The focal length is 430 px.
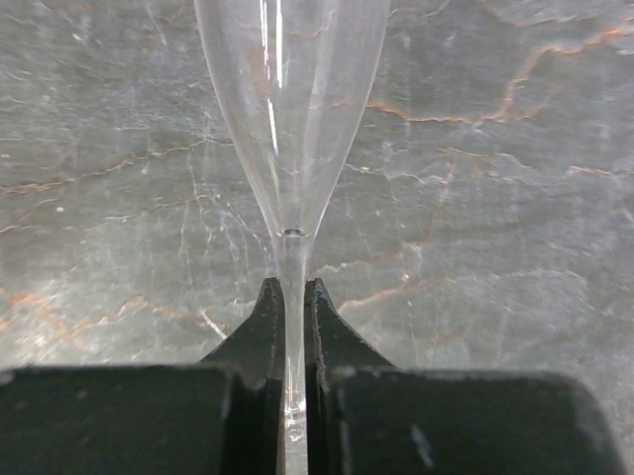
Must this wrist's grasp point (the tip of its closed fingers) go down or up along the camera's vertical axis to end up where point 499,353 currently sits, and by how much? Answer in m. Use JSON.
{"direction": "down", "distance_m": 0.047}

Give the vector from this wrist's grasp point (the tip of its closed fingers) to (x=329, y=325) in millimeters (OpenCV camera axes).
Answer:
(10, 3, -49)

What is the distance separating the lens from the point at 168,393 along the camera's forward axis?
0.032m

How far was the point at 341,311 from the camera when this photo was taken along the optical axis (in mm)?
215

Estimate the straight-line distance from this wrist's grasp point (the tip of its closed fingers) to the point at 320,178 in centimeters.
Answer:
6.6

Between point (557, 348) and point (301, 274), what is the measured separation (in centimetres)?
15.7

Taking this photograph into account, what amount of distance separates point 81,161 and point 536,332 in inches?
9.69

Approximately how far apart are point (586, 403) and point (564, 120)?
22.1 centimetres

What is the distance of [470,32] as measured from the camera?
0.645ft

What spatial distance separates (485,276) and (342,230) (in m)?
0.083

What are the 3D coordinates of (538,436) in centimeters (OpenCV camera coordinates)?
(1.6, 1.4, 3.1)

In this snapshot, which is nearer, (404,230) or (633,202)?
(404,230)

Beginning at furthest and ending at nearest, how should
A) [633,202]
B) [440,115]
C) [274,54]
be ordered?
[633,202] → [440,115] → [274,54]

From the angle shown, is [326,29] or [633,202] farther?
[633,202]

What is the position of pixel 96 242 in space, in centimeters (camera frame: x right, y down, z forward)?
(-9.7, 0.2, 18.4)

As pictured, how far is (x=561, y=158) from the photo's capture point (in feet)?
0.723

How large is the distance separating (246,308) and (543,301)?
16.2cm

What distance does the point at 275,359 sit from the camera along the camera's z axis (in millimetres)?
80

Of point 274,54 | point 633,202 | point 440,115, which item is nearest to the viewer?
point 274,54

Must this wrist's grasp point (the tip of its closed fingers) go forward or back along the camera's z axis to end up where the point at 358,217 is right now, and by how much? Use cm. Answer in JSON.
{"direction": "forward", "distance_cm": 5.6}

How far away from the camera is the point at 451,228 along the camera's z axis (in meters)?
0.217

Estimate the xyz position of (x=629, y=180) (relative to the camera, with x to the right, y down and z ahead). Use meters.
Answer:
(0.166, -0.030, 0.232)

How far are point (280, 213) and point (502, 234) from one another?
0.116 metres

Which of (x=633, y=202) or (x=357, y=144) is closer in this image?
(x=357, y=144)

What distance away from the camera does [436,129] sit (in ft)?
0.669

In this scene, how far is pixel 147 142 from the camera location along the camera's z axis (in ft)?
0.589

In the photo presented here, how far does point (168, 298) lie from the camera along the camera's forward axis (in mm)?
196
